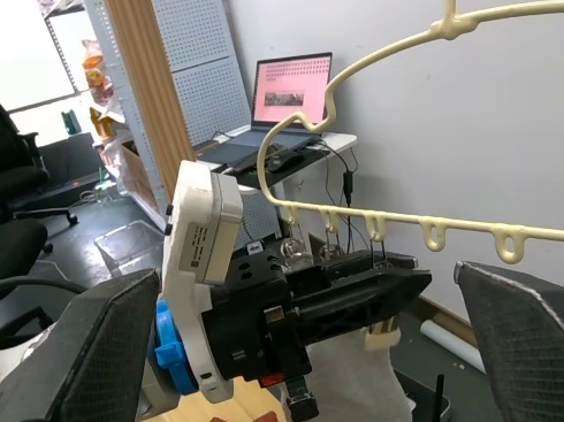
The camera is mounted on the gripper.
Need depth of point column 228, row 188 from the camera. 0.203 m
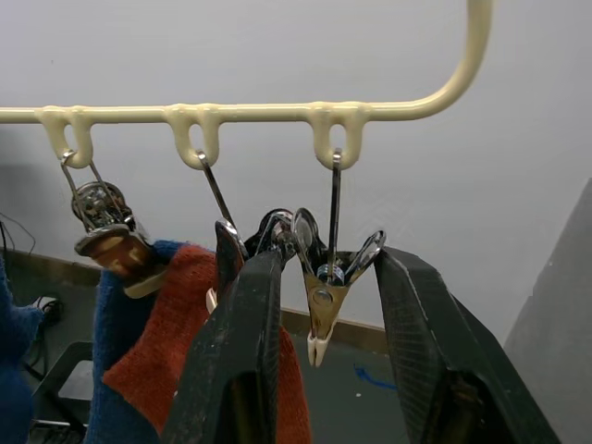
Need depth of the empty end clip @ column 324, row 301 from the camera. 0.115 m
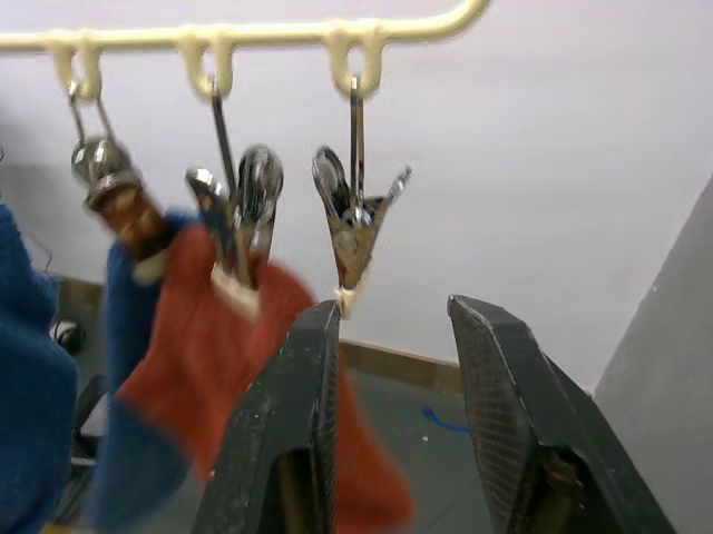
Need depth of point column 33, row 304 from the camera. 0.230 m
